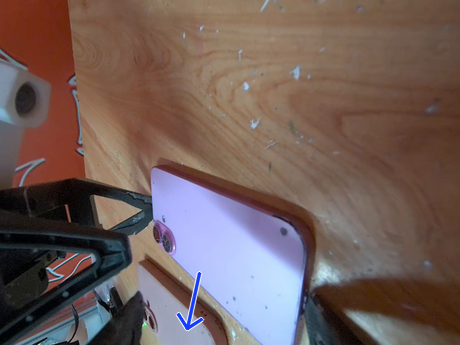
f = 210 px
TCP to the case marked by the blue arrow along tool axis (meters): 0.045
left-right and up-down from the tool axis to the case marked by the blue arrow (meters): left 0.028, down 0.090
